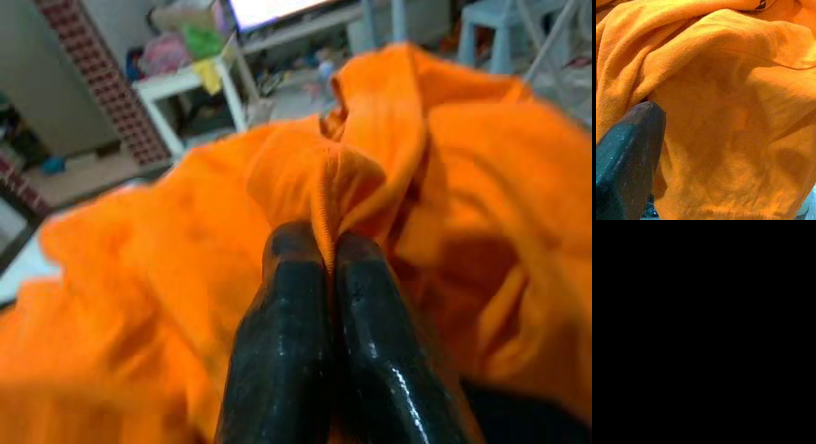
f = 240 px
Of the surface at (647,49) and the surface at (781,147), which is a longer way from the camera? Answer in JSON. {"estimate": "surface at (781,147)"}
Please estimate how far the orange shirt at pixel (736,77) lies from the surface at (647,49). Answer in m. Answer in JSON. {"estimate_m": 0.046}
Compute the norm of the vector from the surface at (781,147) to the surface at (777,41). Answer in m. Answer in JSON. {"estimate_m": 0.063}
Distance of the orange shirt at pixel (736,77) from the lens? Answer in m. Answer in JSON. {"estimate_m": 0.127}
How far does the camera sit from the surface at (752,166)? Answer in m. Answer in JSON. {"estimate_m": 0.152}
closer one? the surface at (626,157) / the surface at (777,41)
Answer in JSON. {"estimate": "surface at (626,157)"}
